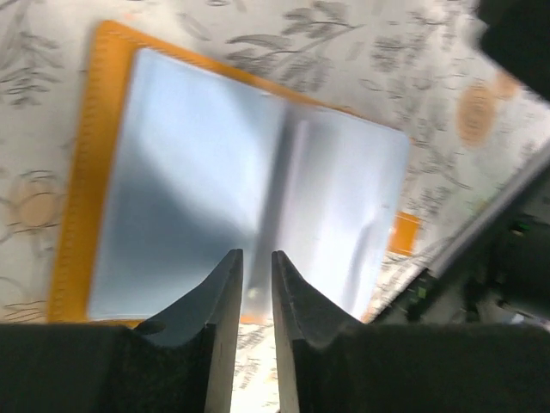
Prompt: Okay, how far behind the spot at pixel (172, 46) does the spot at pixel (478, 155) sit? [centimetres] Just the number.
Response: 11

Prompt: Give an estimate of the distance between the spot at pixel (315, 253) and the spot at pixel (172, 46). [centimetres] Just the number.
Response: 11

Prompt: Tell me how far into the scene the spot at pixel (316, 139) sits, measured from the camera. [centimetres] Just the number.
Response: 16

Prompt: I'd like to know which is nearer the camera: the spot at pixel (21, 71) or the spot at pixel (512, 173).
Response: spot at pixel (21, 71)

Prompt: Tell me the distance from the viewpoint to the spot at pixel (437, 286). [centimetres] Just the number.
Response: 24

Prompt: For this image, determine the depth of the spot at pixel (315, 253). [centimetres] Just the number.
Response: 18

